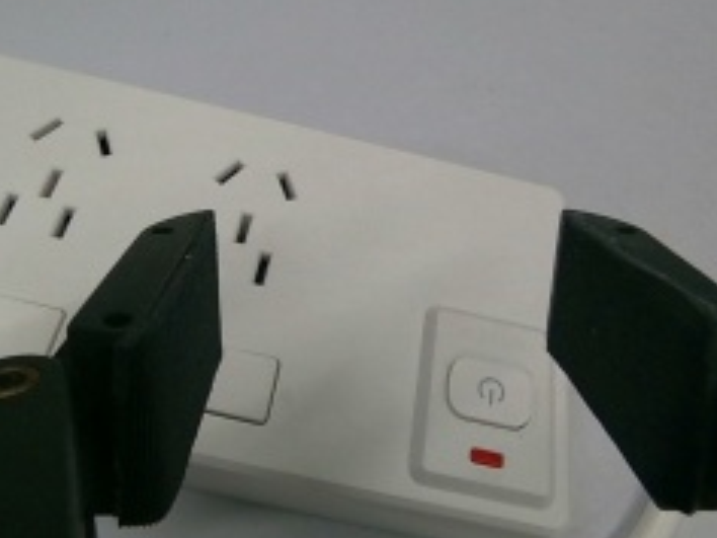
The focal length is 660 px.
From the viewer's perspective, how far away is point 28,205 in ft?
0.463

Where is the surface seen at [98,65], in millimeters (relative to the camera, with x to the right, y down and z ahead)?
(-77, -60, 192)

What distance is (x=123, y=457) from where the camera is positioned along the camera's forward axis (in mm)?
70

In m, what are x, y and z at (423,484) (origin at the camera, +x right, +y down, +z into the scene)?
(0.012, 0.041, 0.126)

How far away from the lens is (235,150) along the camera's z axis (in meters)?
0.157

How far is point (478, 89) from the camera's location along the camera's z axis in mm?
214

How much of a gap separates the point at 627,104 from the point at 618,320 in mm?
155

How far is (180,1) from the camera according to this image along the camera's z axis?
0.697 ft

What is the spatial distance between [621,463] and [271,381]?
89mm

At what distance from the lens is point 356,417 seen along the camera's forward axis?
130 millimetres

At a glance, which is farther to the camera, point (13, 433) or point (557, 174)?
point (557, 174)

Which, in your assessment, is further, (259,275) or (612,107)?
(612,107)

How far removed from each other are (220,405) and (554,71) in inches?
6.51

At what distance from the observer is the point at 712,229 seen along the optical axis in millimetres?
202

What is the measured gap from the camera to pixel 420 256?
0.492 feet

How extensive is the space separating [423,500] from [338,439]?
0.77 inches

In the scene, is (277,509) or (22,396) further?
(277,509)
